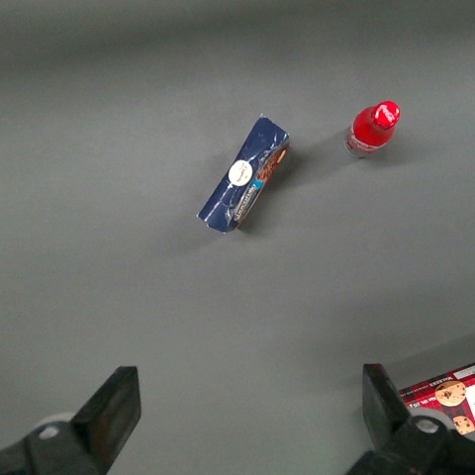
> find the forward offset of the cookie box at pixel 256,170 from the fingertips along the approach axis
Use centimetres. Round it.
In the pointing direction, the distance still to close between the jaws and the cookie box at pixel 256,170 is 31 cm.
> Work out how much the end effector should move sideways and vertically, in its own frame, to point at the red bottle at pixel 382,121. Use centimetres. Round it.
To center the red bottle at pixel 382,121 on the tool axis, the gripper moves 12 cm to the right and 14 cm up.
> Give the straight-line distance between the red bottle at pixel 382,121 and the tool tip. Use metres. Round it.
Distance from the claw tips to the red bottle at pixel 382,121 is estimated at 0.31 m.
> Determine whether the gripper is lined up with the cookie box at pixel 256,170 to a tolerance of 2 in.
no
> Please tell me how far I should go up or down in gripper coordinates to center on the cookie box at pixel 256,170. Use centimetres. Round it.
The gripper's vertical error to the cookie box at pixel 256,170, expressed in its own frame, is 9 cm up.
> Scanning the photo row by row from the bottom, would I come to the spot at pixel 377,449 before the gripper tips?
Yes.
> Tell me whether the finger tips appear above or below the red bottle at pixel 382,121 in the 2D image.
In the 2D image, the finger tips are below the red bottle at pixel 382,121.
